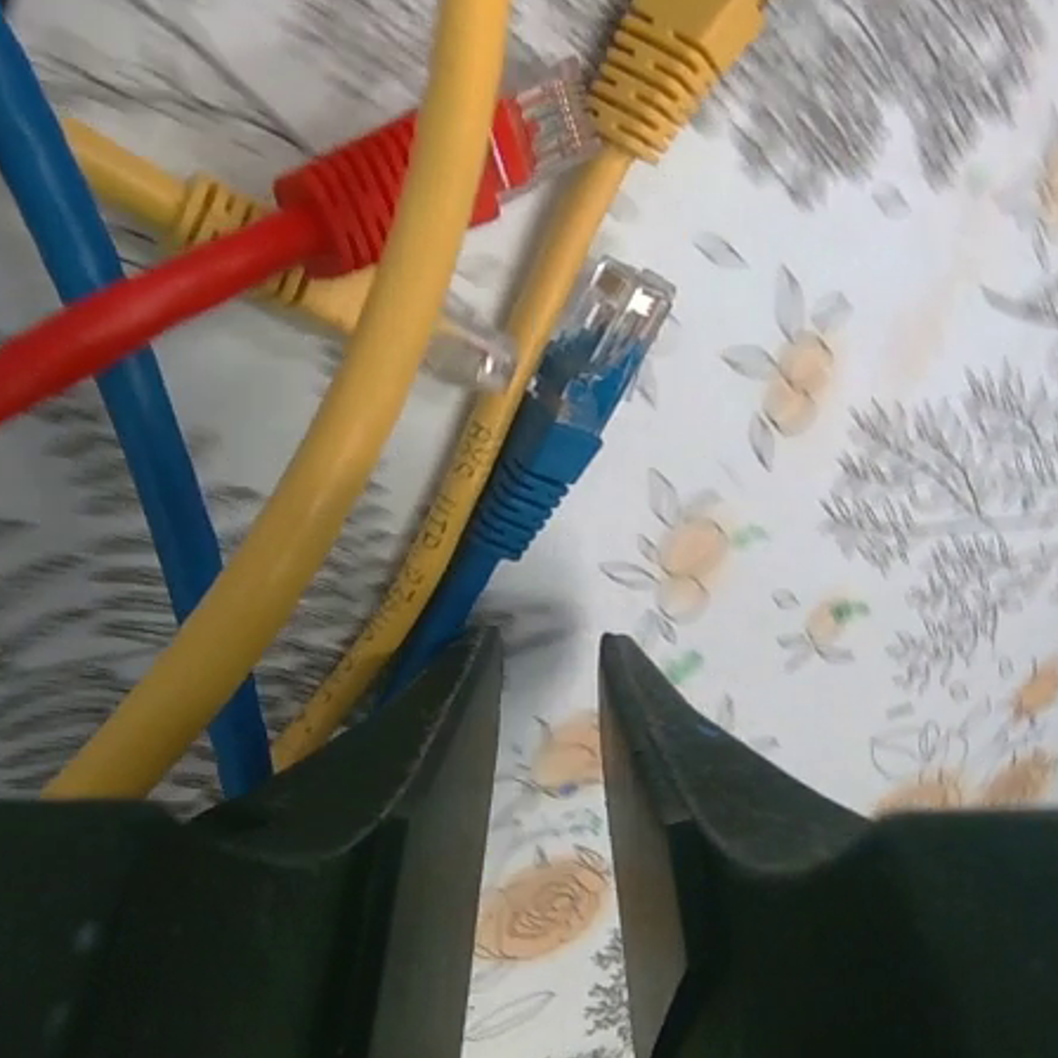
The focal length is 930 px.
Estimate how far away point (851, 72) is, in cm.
13.4
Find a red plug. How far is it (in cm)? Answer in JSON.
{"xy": [345, 190], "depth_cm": 9.5}
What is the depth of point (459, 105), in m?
0.07
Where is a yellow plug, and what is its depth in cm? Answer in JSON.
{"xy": [693, 20], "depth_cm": 10.8}
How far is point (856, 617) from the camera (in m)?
0.19
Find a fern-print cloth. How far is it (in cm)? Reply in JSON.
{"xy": [950, 504], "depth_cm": 18.9}
